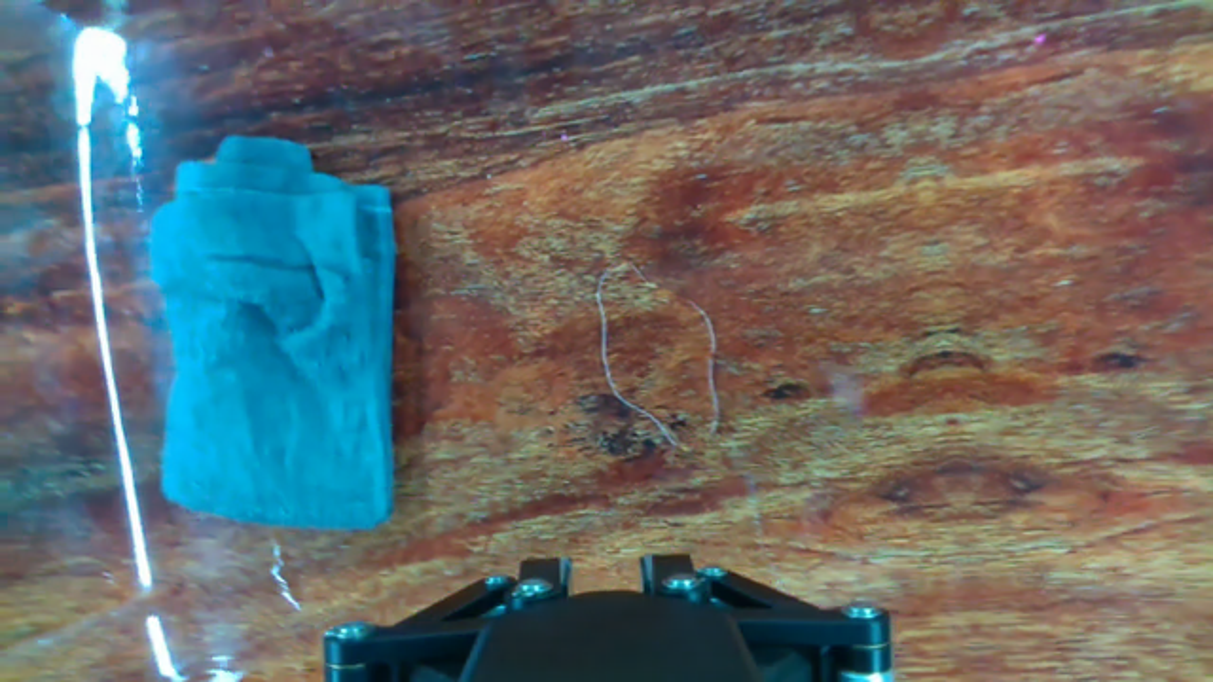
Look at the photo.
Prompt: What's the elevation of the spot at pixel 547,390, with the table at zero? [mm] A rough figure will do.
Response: 0

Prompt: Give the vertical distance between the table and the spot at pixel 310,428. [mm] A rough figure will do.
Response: 31

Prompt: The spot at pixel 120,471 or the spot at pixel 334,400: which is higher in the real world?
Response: spot at pixel 334,400

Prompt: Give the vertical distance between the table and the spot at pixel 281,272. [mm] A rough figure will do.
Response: 42

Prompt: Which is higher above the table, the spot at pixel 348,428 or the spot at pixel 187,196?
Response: spot at pixel 187,196

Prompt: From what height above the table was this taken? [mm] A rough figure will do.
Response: 434

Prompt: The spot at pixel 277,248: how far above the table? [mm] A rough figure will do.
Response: 40

